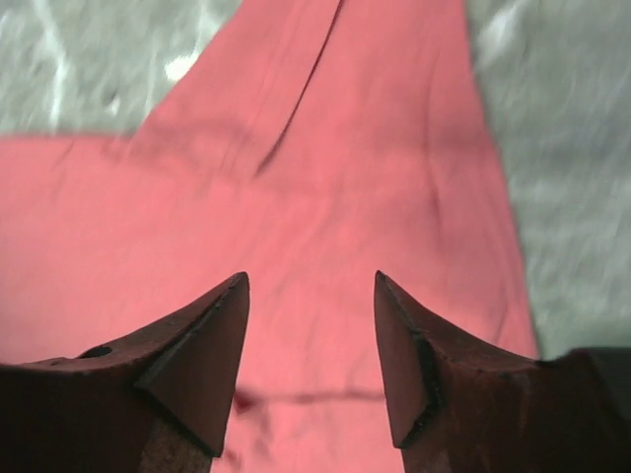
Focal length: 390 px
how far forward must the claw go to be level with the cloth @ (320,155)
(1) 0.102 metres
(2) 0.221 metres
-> 1
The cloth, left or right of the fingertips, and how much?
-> Right 0.003 metres.
